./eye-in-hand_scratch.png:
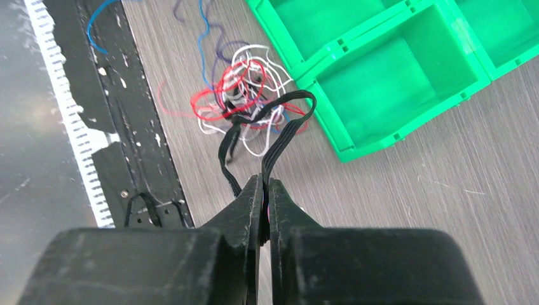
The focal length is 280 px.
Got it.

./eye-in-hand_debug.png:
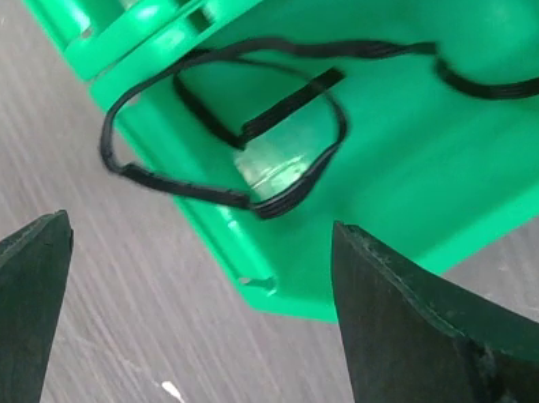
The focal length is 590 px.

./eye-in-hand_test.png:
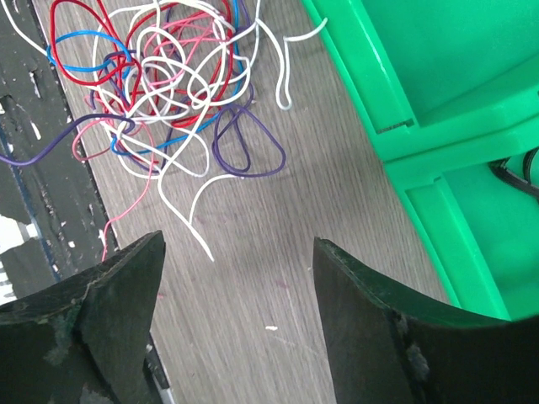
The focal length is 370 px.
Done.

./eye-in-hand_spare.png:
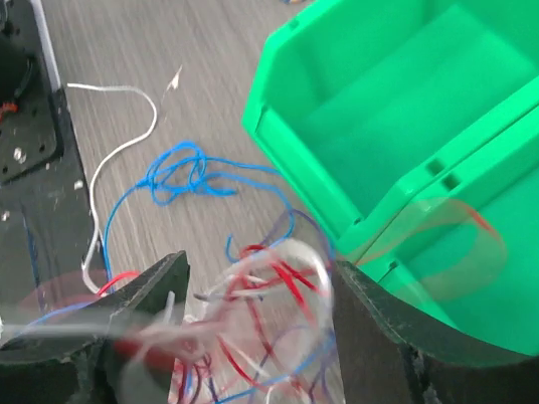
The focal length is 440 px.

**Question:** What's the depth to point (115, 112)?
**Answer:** ~14.4 inches.

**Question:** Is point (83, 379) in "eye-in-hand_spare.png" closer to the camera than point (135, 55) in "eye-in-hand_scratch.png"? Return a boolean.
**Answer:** True

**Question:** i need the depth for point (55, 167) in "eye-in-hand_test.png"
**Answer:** ~10.2 inches.

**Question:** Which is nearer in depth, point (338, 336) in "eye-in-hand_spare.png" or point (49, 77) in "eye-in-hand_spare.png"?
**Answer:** Point (338, 336) in "eye-in-hand_spare.png".

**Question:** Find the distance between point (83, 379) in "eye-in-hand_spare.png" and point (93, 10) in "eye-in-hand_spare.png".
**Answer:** ~16.9 inches.

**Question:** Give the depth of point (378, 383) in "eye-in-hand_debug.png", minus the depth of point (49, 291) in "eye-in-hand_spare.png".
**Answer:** -8.6 inches.

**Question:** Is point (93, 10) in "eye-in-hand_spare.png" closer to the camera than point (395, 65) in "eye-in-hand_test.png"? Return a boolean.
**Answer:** False

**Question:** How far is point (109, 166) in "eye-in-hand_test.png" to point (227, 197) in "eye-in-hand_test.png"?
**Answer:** ~3.5 inches.

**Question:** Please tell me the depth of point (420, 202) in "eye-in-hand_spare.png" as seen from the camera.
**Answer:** ~7.6 inches.

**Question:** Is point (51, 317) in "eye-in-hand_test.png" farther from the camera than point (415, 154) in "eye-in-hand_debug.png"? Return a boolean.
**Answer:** False

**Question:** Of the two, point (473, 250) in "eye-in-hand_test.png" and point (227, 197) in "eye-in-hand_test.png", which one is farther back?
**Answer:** Point (227, 197) in "eye-in-hand_test.png".

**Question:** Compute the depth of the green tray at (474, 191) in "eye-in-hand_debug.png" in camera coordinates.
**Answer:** ~8.7 inches.

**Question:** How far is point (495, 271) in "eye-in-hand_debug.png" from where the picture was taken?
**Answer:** ~11.9 inches.

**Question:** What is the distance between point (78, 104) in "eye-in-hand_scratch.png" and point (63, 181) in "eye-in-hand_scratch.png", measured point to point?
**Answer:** ~4.3 inches.

